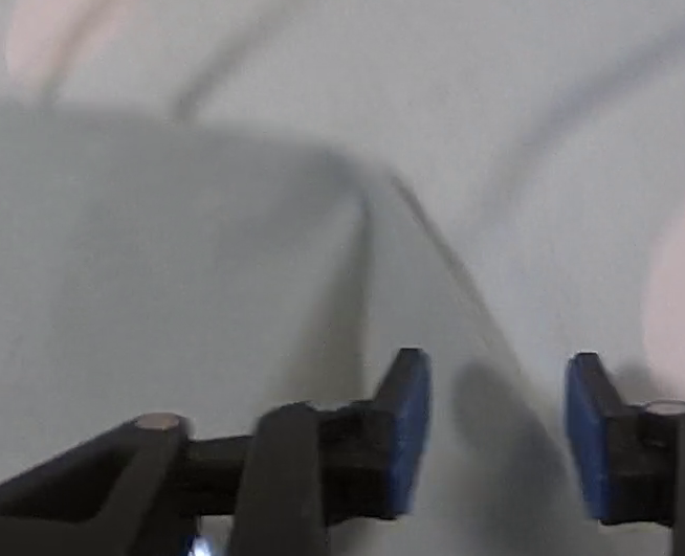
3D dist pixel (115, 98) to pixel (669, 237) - 17.5cm
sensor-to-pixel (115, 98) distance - 24.6cm
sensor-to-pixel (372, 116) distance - 21.3cm
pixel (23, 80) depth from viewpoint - 26.4cm
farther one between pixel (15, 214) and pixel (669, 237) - pixel (15, 214)
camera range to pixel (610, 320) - 18.2cm
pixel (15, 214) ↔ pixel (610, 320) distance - 19.1cm
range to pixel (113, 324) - 22.3cm
